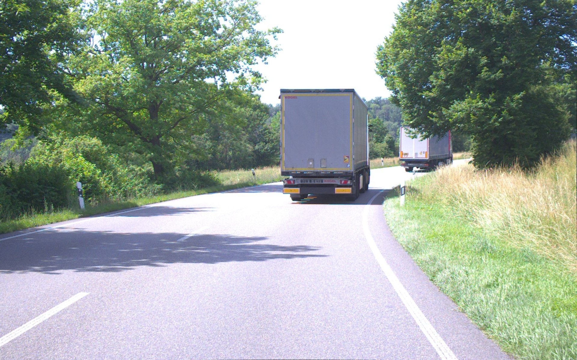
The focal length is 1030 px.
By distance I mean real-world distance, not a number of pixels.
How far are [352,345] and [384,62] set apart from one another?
42078mm

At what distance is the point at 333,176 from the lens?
3817 cm

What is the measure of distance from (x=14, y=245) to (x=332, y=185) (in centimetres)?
2004

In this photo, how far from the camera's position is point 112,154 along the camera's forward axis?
43330 mm

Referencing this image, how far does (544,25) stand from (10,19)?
25.4 m

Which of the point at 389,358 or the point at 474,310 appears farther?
the point at 474,310

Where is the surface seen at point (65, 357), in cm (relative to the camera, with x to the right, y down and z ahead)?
(-174, 142, 811)

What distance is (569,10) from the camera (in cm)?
4216

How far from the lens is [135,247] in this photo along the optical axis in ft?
60.0

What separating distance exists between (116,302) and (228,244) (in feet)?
25.7

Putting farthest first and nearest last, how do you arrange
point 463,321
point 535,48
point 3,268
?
point 535,48
point 3,268
point 463,321

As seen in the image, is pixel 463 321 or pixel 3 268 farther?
pixel 3 268

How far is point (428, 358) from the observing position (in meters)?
8.00

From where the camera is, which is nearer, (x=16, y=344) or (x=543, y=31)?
(x=16, y=344)

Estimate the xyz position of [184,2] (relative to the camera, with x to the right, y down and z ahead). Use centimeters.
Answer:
(-507, -863, 5140)

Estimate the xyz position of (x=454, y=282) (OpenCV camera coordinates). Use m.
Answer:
(2.00, 1.26, 12.30)

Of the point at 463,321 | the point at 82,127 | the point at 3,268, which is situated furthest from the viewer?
the point at 82,127

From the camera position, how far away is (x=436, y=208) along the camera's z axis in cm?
2667

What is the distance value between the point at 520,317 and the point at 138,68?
44.6m

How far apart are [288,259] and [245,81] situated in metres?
40.8

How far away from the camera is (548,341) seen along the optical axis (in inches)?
314

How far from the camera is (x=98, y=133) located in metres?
43.7

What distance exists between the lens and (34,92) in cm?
2908
